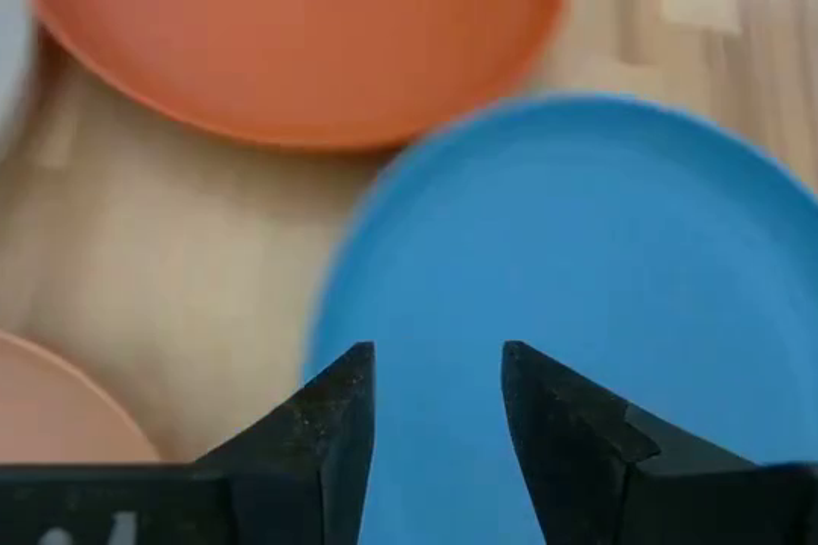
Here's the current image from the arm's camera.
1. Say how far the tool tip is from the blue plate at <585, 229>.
10 cm in a straight line.
